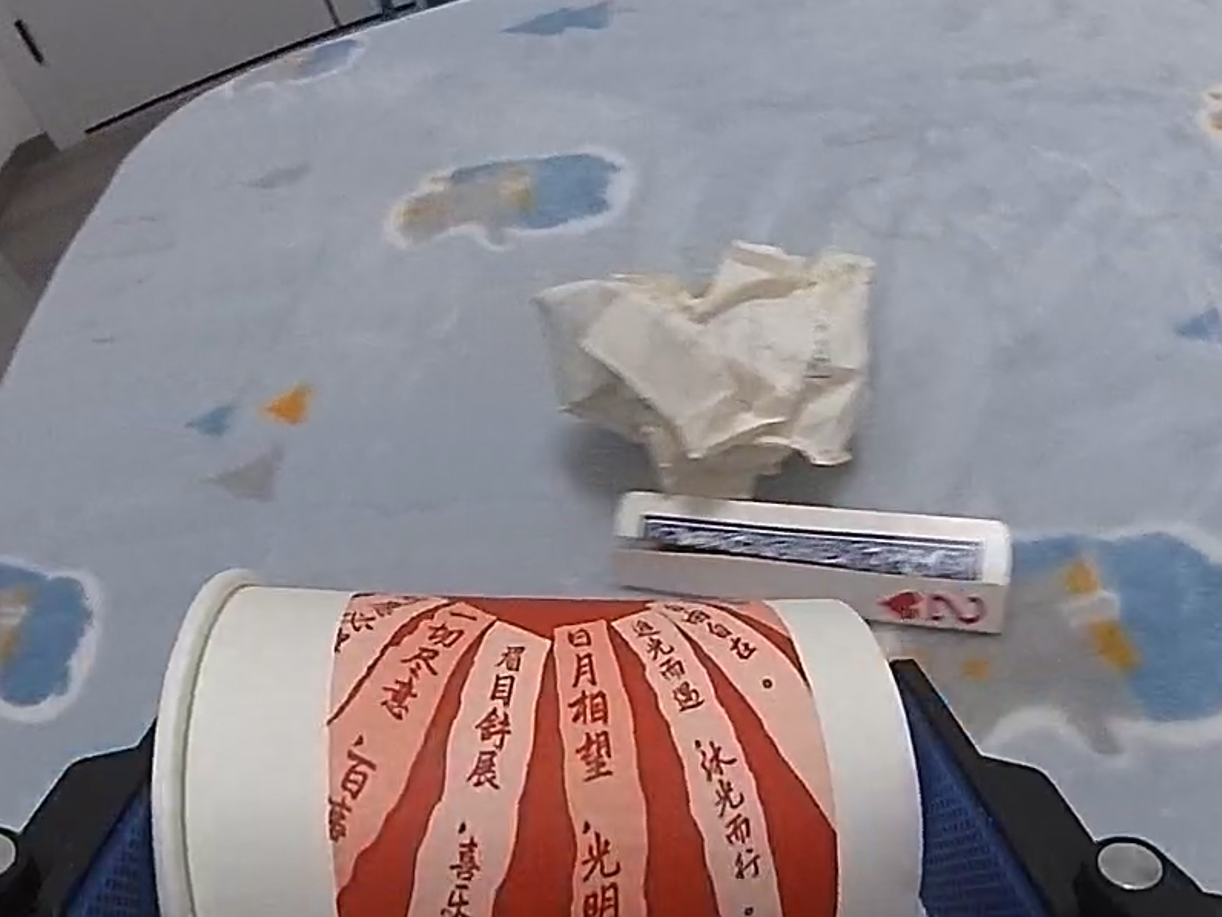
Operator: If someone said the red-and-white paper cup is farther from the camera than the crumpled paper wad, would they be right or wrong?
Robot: Wrong
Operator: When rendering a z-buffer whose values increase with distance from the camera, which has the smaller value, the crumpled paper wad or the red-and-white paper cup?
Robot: The red-and-white paper cup
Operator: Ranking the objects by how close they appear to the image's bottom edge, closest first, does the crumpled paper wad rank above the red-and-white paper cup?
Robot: No
